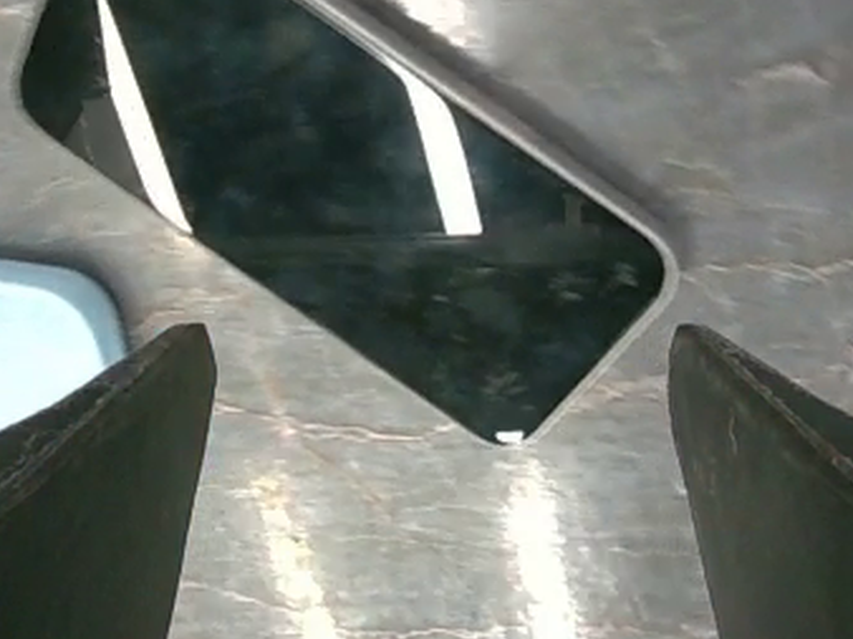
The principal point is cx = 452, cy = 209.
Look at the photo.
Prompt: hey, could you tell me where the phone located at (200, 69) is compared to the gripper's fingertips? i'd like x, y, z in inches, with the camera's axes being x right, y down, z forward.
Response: (-2.0, -2.0, 2.4)

